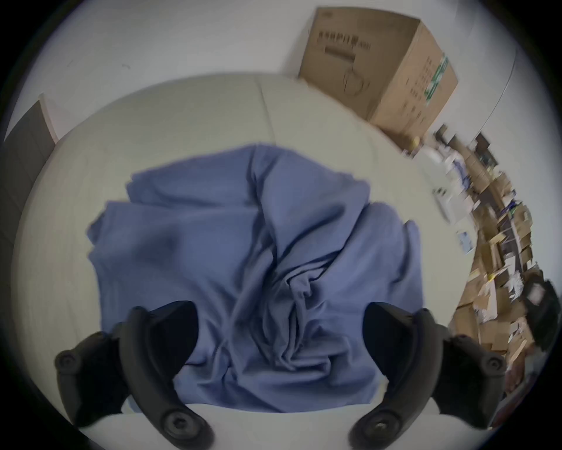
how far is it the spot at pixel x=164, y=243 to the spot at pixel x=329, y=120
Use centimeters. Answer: approximately 47.1 centimeters
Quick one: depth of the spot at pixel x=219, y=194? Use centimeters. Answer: approximately 18.4 centimeters
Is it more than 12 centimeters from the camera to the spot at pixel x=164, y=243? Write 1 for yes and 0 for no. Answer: 1
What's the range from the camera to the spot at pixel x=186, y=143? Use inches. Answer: approximately 9.3 inches
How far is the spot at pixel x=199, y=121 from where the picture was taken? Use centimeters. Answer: approximately 27.4 centimeters
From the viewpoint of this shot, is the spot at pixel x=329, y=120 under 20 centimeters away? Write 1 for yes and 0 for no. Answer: 0
